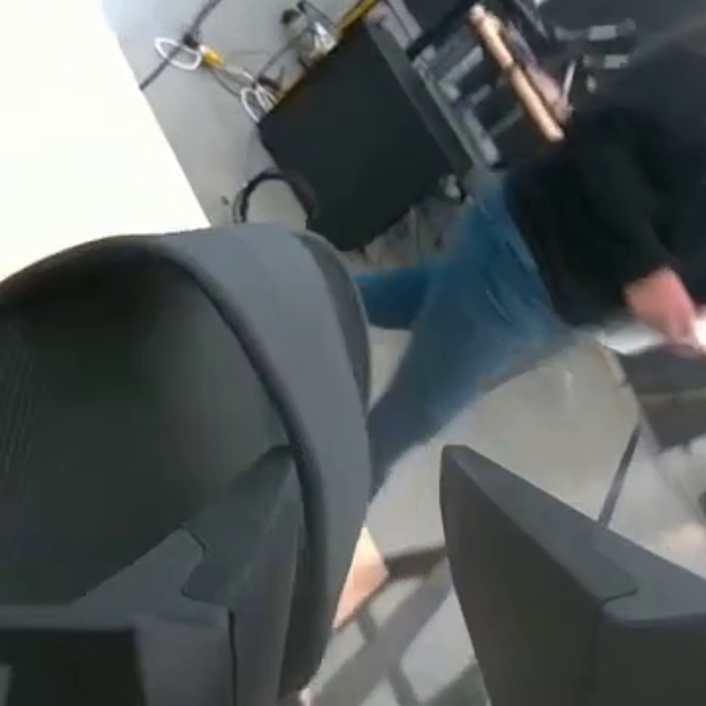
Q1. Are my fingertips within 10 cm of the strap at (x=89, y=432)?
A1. yes

